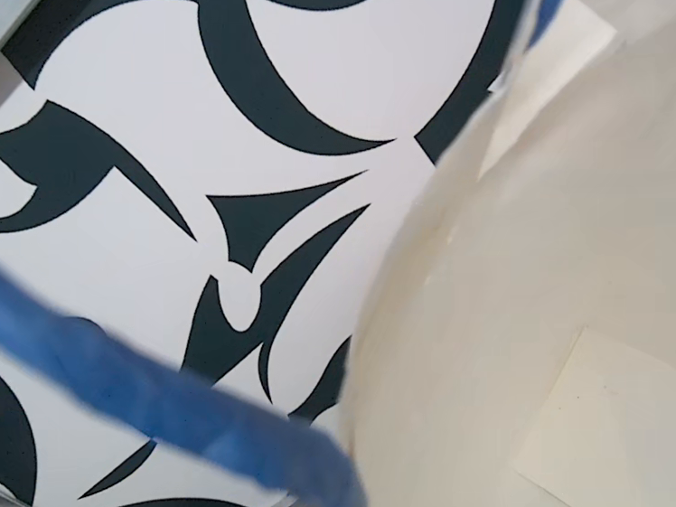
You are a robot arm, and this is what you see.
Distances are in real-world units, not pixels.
A straight line from the point at (364,68) to the point at (502,22) would be 0.09 m long.
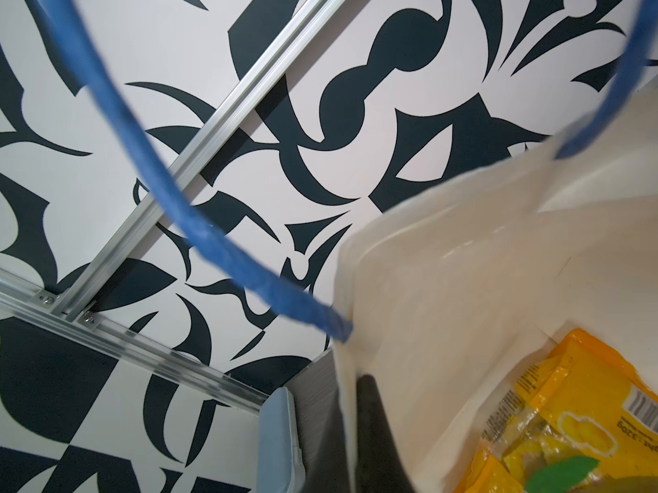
A straight line from the point at (565,55) to the point at (186,273) would be 0.67 m long.
